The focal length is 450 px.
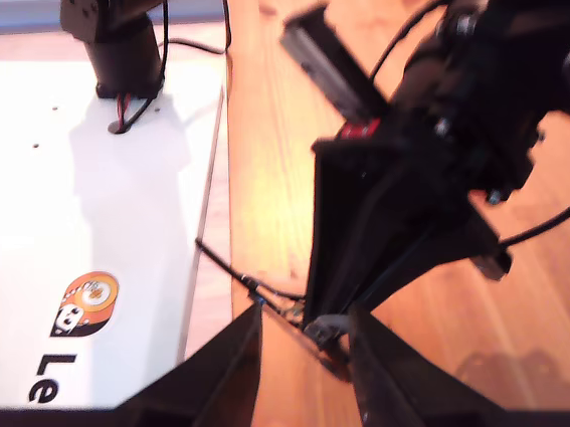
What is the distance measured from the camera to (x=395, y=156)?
0.544 ft

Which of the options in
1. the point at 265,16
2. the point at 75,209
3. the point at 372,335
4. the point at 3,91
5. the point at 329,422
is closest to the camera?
the point at 372,335

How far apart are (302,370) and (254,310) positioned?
0.18m

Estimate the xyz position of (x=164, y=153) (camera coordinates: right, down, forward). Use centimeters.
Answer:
(-10.3, -5.2, 39.4)

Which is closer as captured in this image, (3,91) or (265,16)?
(3,91)

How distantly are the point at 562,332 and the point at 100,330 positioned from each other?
0.988ft

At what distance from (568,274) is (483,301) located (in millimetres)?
72

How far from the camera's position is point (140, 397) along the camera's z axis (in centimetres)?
8.2

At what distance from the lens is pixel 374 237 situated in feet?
0.58

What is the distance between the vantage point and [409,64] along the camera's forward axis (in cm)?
21.5

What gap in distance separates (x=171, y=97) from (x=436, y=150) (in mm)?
332

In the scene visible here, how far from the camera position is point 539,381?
278mm

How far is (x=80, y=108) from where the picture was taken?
0.43 metres

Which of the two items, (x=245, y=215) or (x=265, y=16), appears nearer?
(x=245, y=215)

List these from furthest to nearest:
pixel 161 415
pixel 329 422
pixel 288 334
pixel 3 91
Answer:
pixel 3 91 > pixel 288 334 > pixel 329 422 > pixel 161 415

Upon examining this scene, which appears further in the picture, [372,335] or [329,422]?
[329,422]

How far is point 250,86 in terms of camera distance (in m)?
0.49

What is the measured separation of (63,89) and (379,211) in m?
0.39

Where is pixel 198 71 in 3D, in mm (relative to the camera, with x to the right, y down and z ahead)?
(-89, -146, 476)

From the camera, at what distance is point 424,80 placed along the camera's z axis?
0.639ft

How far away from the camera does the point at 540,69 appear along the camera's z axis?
0.627 feet

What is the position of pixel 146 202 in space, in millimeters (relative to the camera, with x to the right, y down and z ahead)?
(-107, -8, 357)

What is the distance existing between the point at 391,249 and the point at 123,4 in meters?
0.28
